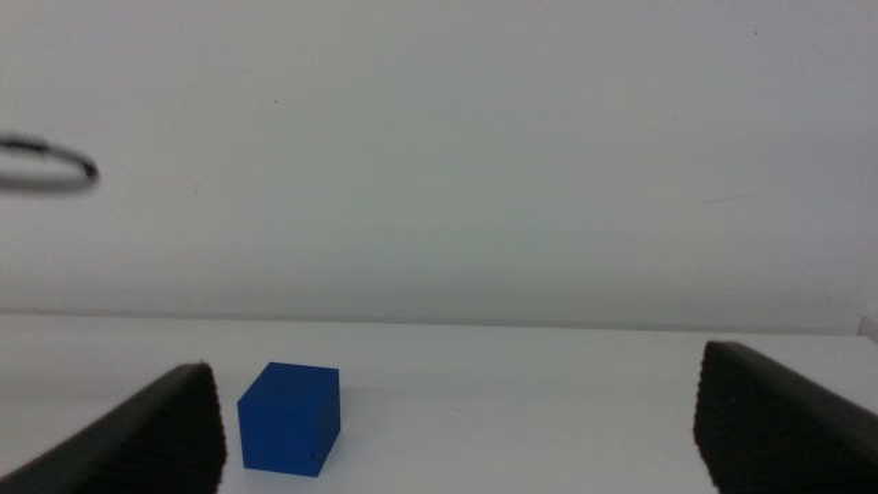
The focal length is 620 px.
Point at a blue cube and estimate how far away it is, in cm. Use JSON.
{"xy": [291, 402], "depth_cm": 40.3}
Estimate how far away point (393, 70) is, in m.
0.565
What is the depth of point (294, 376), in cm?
43.6
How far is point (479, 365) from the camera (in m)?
0.542
